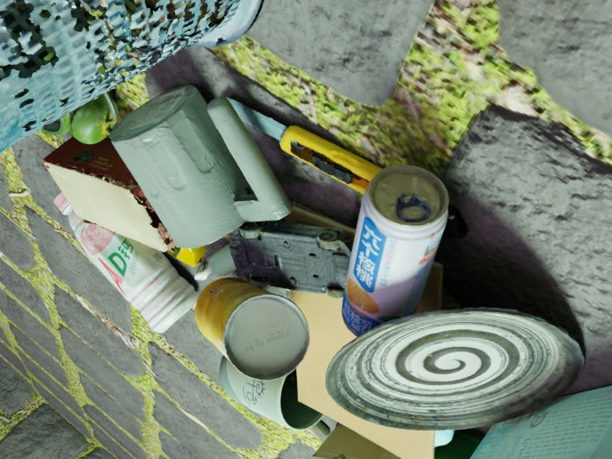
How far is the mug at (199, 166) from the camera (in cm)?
63.3
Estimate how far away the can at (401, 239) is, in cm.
53.9
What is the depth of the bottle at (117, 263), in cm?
94.0
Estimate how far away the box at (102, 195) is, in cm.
79.4
